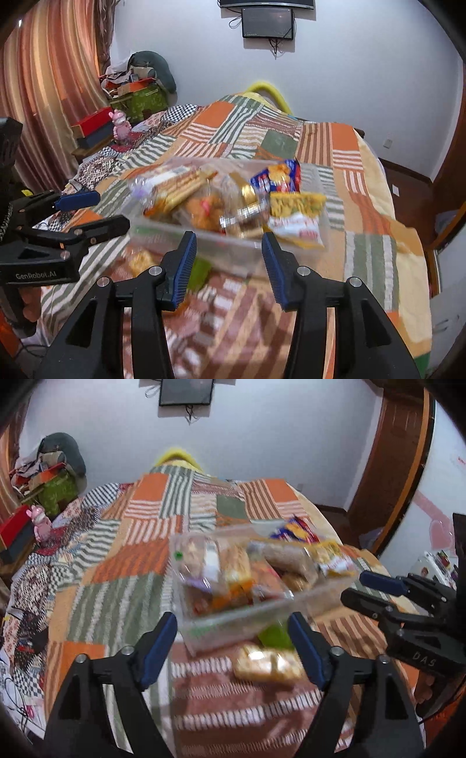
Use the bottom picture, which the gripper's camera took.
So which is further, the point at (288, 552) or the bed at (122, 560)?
bed at (122, 560)
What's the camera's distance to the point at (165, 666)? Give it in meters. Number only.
0.187
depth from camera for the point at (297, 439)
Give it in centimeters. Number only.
129.5
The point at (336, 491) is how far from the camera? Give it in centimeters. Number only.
184.4
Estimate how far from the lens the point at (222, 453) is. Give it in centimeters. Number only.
131.5
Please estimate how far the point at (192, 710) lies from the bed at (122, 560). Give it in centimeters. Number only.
29.5
